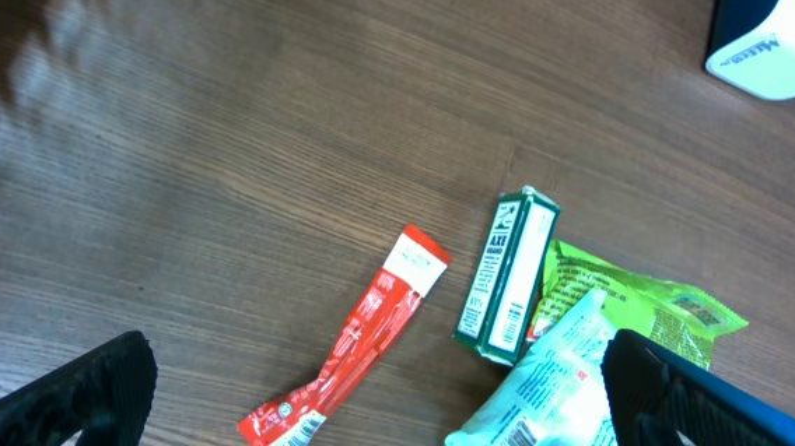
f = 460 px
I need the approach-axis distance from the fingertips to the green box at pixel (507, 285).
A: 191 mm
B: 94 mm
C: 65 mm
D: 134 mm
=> D
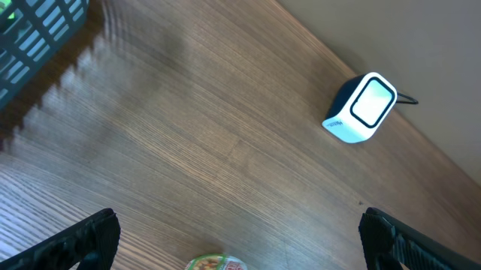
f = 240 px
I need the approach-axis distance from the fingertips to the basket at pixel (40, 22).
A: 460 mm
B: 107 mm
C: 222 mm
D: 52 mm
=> C
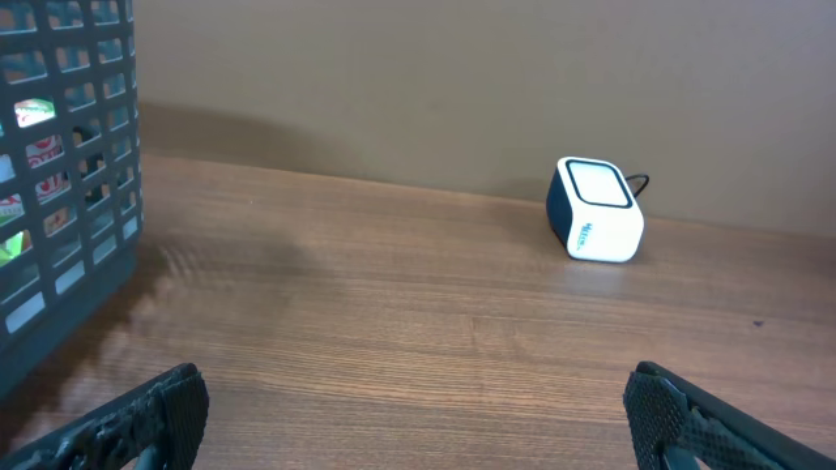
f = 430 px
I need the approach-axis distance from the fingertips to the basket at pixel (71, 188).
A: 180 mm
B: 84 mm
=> A
